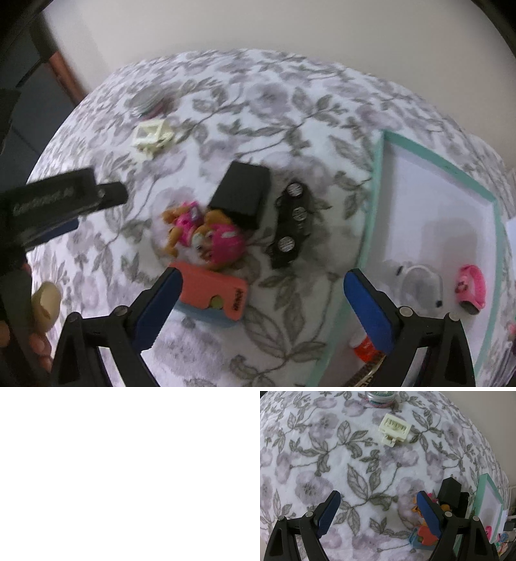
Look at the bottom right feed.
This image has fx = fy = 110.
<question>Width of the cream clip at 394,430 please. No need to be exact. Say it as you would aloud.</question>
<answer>five centimetres</answer>
